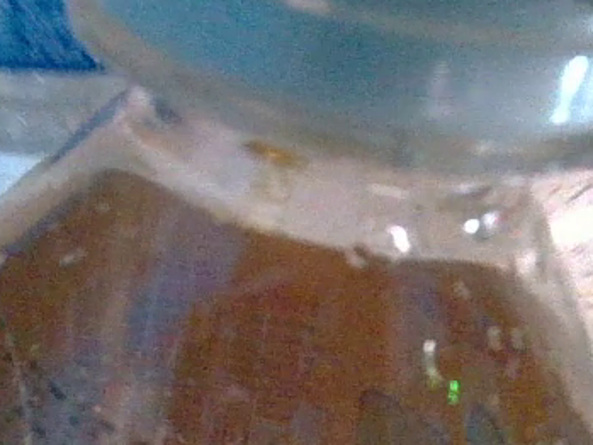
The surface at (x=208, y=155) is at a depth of 18.4 centimetres.
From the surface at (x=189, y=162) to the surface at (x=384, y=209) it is 5.6 centimetres.
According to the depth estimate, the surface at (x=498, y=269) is 19.2 centimetres from the camera.
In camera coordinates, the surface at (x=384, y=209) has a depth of 18.8 centimetres.
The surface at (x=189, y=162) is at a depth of 18.4 centimetres.
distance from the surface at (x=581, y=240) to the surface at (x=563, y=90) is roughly 4.0 centimetres
